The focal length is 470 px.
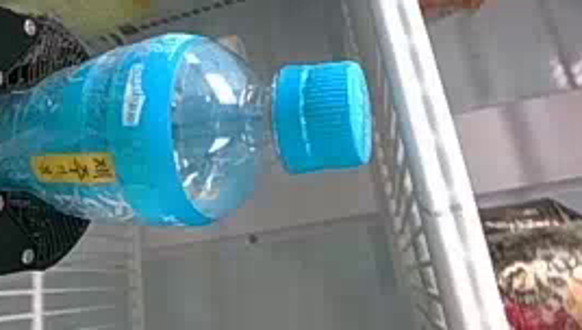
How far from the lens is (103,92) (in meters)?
0.110

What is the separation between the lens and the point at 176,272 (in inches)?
20.56

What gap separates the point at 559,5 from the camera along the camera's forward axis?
20.59 inches

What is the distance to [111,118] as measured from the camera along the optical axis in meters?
0.107

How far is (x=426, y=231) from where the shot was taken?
0.486 feet

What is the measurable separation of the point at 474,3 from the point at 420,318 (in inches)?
10.77

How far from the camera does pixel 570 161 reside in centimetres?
47.0

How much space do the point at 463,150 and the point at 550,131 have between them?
0.262ft

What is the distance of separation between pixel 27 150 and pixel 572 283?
189 millimetres

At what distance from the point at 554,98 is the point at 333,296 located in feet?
0.951

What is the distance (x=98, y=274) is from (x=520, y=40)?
50.9 cm

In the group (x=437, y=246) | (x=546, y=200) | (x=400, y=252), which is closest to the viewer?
(x=437, y=246)

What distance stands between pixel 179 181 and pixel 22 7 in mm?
237

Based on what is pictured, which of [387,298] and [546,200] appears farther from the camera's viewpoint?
[387,298]

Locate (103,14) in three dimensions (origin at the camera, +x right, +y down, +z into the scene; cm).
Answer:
(-11.4, -9.2, 27.1)

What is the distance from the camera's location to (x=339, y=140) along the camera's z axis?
0.104 m

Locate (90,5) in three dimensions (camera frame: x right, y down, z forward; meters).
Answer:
(-0.121, -0.096, 0.266)

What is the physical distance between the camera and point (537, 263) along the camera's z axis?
0.629 ft

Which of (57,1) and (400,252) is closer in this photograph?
(57,1)

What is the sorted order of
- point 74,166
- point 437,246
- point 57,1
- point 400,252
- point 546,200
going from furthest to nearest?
point 400,252
point 546,200
point 57,1
point 437,246
point 74,166

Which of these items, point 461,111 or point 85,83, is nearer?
point 85,83

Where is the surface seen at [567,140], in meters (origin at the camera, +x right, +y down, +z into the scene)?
(0.258, -0.025, 0.474)

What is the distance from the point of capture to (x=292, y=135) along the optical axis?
106mm
